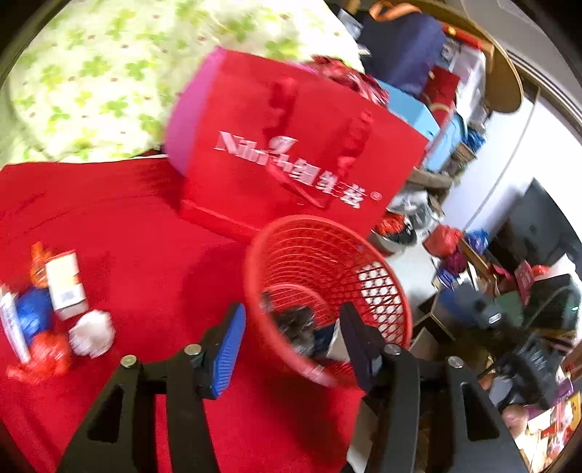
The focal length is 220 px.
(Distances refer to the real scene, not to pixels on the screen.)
How far is the spot at pixel <160, 115> from the spot at pixel <326, 211>? Don't use digits.
seventy-five centimetres
Check whether the spot at pixel <160, 115> lies at a greater depth than the spot at pixel <119, 177>.
yes
In terms of distance to the camera, which is greater: the spot at pixel <390, 373> or the spot at pixel <315, 298>?
the spot at pixel <315, 298>
What is the distance between the camera and the spot at pixel <459, 150>? Don't use digits.
one hundred centimetres
